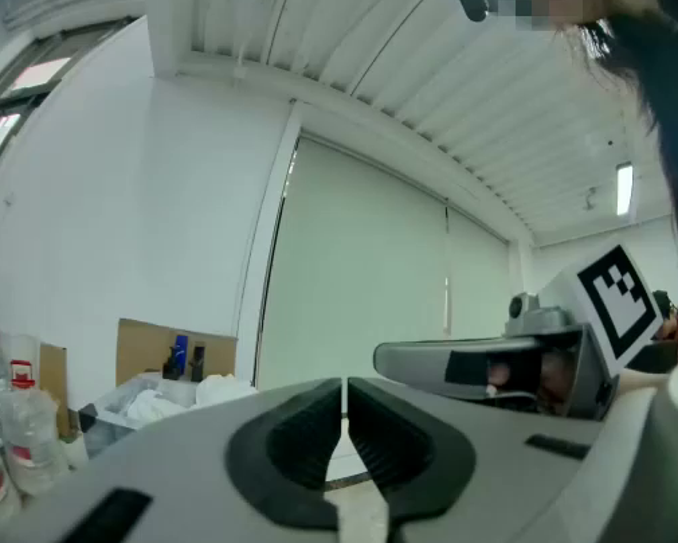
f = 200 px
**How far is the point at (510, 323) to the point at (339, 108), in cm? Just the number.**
183.4

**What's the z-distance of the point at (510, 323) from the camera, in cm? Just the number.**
13.5

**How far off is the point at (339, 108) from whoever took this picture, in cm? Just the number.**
137.6

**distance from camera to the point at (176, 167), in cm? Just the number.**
90.7

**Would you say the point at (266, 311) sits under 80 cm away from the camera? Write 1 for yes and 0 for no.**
0

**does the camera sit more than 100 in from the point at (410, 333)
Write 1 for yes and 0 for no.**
0

